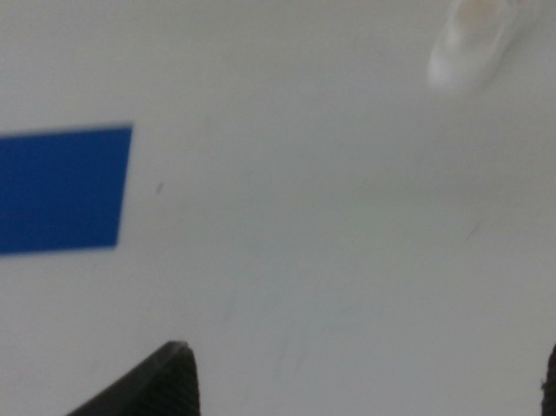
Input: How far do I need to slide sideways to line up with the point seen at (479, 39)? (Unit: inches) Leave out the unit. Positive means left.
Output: -3.8
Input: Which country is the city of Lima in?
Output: Peru.
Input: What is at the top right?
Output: A shiny, whitish, translucent-looking object.
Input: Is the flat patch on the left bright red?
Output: No, the flat patch on the left is blue.
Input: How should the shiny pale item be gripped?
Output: Gently, from its sides.
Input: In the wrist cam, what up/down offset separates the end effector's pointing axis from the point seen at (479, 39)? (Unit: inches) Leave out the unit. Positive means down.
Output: -2.3
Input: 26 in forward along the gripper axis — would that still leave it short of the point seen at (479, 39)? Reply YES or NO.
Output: NO
